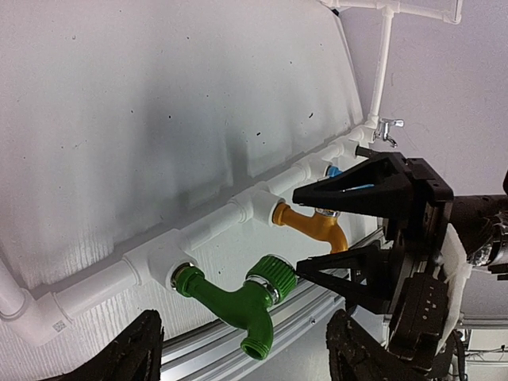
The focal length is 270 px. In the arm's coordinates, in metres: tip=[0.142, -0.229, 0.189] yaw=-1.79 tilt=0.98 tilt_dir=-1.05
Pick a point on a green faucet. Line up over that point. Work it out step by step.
Green faucet: pixel (242, 309)
Going straight down, the gripper lands at: (99, 261)
Gap right in the image ≈ 0.064 m
Gap up in the image ≈ -0.023 m
Image right, in the arm's axes = (cos(yaw), sin(yaw)) = (cos(-1.79), sin(-1.79)) = (-0.217, -0.976)
Image up, in the arm's axes = (-sin(yaw), cos(yaw)) = (0.976, -0.217)
Move = gap right · image right + gap up · image up = 0.064 · (-0.217, -0.976) + (-0.023) · (0.976, -0.217) = (-0.036, -0.057) m
Target = tip + move = (0.142, -0.229) + (-0.036, -0.057) = (0.106, -0.286) m
Distance to move = √((-0.036)² + (-0.057)²) = 0.067 m
Lined up before moving (within 0.02 m)? 0.067 ≥ 0.02, so no
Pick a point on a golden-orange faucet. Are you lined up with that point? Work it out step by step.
Golden-orange faucet: pixel (321, 226)
Going straight down, the gripper lands at: (99, 261)
Gap right in the image ≈ 0.189 m
Gap up in the image ≈ 0.036 m
Image right, in the arm's axes = (cos(yaw), sin(yaw)) = (cos(-1.79), sin(-1.79)) = (-0.217, -0.976)
Image up, in the arm's axes = (-sin(yaw), cos(yaw)) = (0.976, -0.217)
Move = gap right · image right + gap up · image up = 0.189 · (-0.217, -0.976) + 0.036 · (0.976, -0.217) = (-0.006, -0.192) m
Target = tip + move = (0.142, -0.229) + (-0.006, -0.192) = (0.136, -0.421) m
Distance to move = √((-0.006)² + (-0.192)²) = 0.192 m
Lined up (within 0.02 m)? 0.192 ≥ 0.02, so no
